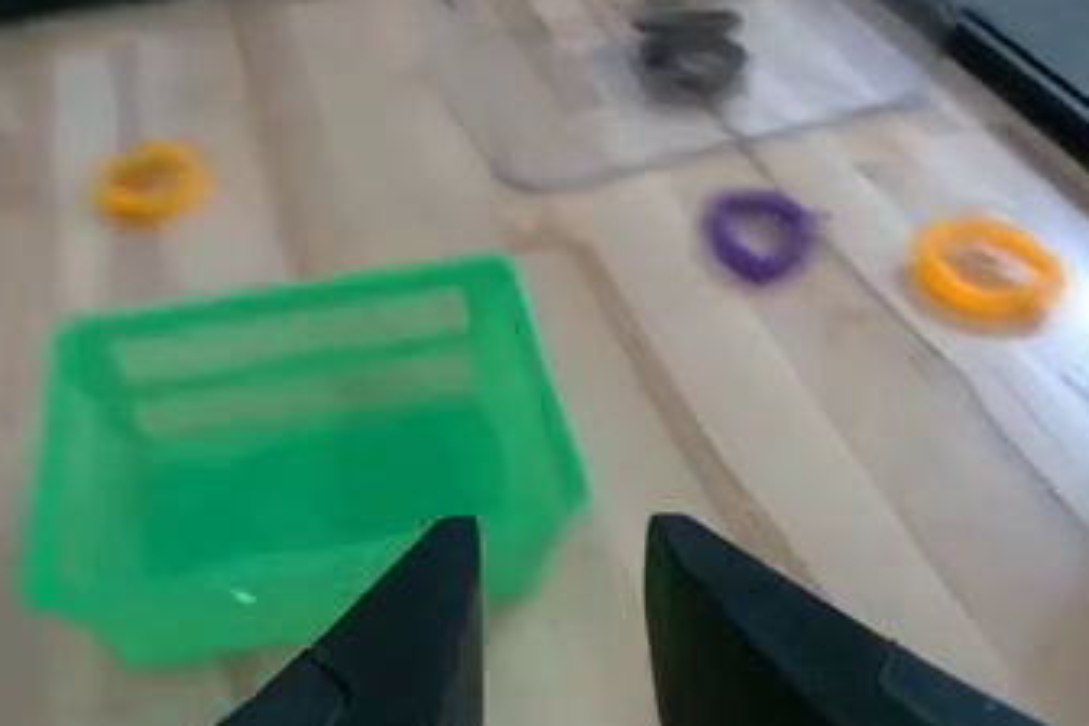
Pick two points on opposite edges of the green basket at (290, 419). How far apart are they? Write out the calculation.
Physical size ≈ 15.1 cm
Opposite edges: (34, 505), (565, 421)
Size in the image = √((565 − 34)² + (505 − 421)²) = 538 px
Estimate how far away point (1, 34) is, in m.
0.60
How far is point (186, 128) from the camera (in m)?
0.53
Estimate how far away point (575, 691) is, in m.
0.31
